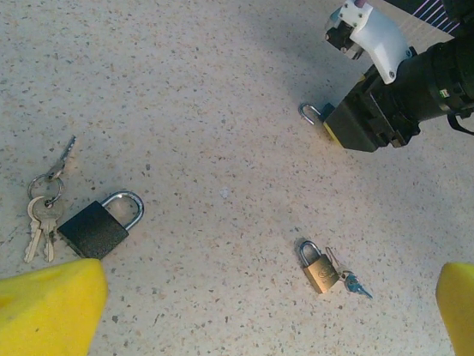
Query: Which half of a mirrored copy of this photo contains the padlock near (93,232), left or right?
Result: right
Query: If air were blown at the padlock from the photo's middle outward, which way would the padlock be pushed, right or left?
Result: left
